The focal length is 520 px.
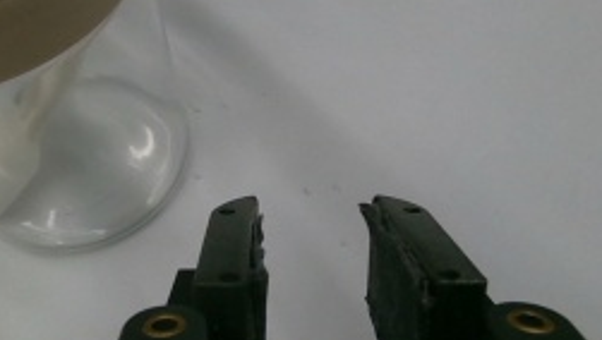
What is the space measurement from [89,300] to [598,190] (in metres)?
0.168

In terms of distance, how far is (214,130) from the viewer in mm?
188

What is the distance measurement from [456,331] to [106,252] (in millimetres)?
122

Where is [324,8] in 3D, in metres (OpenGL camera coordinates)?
(0.010, 0.067, -0.223)

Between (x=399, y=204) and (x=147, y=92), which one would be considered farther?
(x=147, y=92)

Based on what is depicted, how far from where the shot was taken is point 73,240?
0.163m

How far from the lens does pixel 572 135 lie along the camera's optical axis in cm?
19.1

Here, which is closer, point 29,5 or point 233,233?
point 233,233

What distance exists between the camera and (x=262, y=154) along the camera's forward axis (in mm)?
183

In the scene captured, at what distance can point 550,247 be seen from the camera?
167mm

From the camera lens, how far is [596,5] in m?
0.227

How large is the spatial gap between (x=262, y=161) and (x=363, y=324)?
0.213 feet

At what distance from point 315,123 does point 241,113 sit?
0.090ft

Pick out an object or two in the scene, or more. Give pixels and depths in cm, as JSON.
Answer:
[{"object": "jar", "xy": [3, 70], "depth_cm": 11.2}]

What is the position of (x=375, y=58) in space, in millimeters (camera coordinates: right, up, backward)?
(29, 43, -209)

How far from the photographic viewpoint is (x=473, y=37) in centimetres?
21.6

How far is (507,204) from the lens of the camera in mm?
175

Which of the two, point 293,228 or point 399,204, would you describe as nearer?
point 399,204
